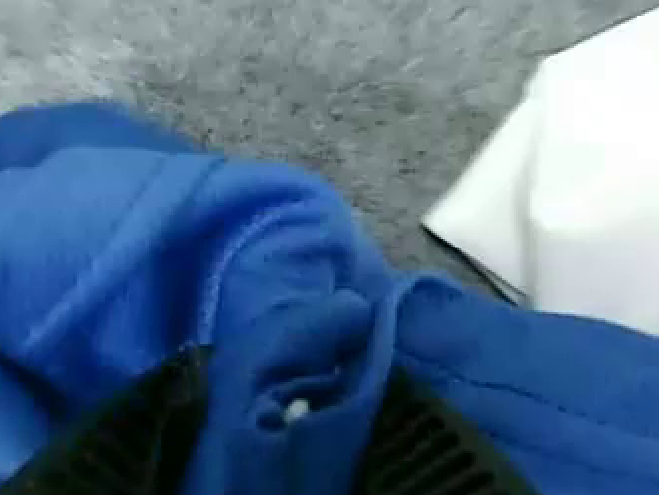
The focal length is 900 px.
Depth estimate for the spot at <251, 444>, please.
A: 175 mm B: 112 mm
B
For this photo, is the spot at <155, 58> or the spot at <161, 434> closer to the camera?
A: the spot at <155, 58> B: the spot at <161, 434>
B
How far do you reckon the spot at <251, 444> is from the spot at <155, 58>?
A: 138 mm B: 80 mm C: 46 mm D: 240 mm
B
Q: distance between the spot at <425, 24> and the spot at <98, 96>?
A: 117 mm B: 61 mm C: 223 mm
B
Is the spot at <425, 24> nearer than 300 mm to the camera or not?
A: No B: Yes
B
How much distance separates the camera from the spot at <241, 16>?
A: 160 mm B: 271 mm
A
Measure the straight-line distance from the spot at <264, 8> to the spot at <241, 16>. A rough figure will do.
5 mm
